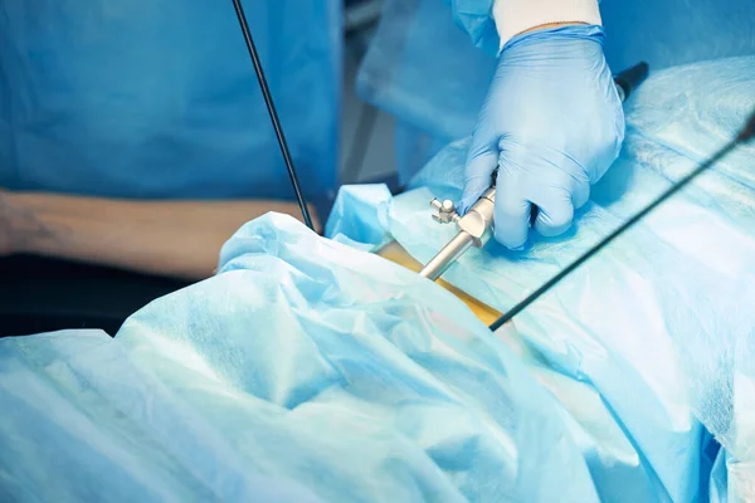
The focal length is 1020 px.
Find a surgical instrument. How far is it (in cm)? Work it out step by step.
Position in the image: (487, 203)
Edge pixels: (419, 273), (646, 64)
Size in pixels = √((646 − 419)² + (273 − 64)²) = 309 px
Actual size ≈ 18.8 cm
Depth = focal length × actual size / size in pixels = 1020 × 18.8 / 309 = 62.1 cm
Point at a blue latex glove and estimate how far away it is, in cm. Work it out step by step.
Position in the image: (545, 131)
Edge pixels: (510, 247), (578, 28)
Size in pixels = √((578 − 510)² + (247 − 28)²) = 229 px
Actual size ≈ 14.9 cm
Depth = focal length × actual size / size in pixels = 1020 × 14.9 / 229 = 66.4 cm
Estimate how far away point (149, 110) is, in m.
0.820
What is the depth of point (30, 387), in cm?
53.9
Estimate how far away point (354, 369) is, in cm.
56.1
